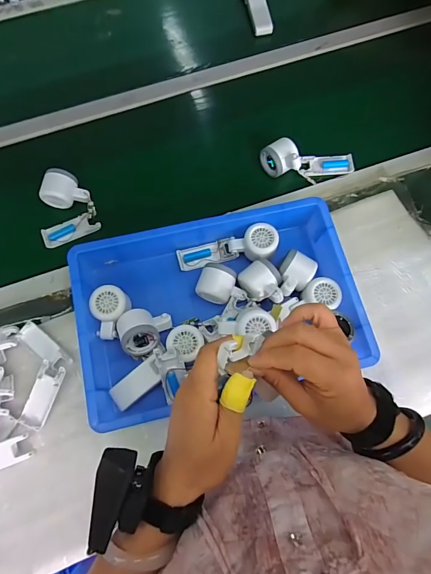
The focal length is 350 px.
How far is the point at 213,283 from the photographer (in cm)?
57.0

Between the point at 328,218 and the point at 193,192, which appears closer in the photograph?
the point at 328,218

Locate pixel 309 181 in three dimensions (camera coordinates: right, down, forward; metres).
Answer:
(0.181, -0.202, 0.677)

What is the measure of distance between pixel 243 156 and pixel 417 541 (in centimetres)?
72.0

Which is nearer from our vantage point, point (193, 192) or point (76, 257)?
point (76, 257)

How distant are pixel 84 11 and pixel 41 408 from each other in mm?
863

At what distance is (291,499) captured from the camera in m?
0.29

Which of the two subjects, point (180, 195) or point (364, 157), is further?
point (180, 195)

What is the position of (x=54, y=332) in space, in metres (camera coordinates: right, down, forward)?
(-0.273, 0.076, 0.597)

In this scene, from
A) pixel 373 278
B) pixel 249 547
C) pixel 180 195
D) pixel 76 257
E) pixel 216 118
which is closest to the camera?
pixel 249 547

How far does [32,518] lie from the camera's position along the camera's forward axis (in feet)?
1.72

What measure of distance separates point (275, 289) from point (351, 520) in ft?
1.12

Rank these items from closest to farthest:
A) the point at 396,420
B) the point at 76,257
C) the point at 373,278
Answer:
the point at 396,420 → the point at 76,257 → the point at 373,278

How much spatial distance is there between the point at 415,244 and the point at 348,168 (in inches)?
7.57

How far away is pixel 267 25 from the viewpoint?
787 mm

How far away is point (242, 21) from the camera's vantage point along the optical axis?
0.82 meters

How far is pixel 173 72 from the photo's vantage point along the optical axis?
0.82 m

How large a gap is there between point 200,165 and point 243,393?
2.140 feet

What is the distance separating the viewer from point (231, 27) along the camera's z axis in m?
0.82

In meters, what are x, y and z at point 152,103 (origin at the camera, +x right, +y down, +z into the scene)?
(-0.136, -0.397, 0.763)

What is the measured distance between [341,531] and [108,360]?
0.42m

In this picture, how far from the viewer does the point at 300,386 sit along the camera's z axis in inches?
11.85

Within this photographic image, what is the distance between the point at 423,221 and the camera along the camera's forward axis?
0.67 m
